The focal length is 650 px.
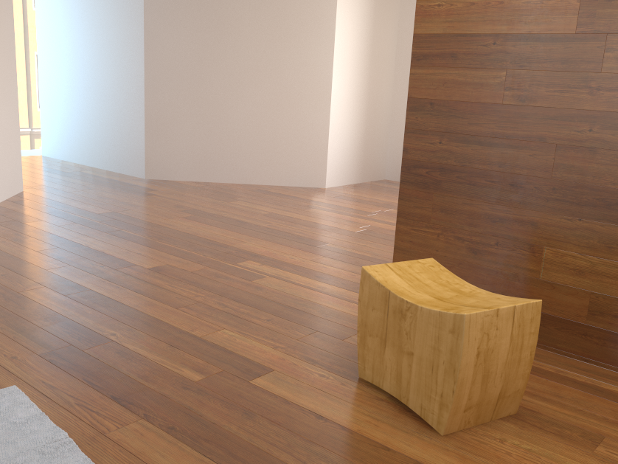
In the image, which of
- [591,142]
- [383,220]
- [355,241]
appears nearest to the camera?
[591,142]

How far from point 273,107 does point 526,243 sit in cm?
412

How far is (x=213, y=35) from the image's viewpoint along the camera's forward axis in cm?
636

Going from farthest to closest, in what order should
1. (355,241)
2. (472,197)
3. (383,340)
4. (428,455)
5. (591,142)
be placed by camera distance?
(355,241) > (472,197) > (591,142) > (383,340) > (428,455)

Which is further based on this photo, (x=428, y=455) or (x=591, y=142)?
(x=591, y=142)

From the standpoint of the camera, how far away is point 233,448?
1951 mm

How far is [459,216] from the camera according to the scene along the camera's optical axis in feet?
9.92

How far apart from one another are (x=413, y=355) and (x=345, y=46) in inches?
193

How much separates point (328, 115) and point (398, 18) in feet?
4.94

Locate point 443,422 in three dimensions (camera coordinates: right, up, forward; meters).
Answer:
(0.43, -0.61, 2.08)

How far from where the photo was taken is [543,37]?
2669mm

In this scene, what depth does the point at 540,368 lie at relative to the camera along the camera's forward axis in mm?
2652

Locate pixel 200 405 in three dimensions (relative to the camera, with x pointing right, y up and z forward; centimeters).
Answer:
(-37, -59, 220)

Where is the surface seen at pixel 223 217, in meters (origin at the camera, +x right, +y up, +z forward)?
(-0.66, 0.11, 5.08)

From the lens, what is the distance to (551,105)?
8.81ft

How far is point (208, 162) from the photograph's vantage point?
21.8ft

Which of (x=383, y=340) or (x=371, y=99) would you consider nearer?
(x=383, y=340)

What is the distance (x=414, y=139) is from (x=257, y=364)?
1323 millimetres

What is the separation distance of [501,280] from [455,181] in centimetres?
50

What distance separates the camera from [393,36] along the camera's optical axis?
23.4 feet

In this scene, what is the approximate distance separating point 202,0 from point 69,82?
6.63 feet

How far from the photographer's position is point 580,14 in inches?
101

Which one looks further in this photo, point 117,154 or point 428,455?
point 117,154
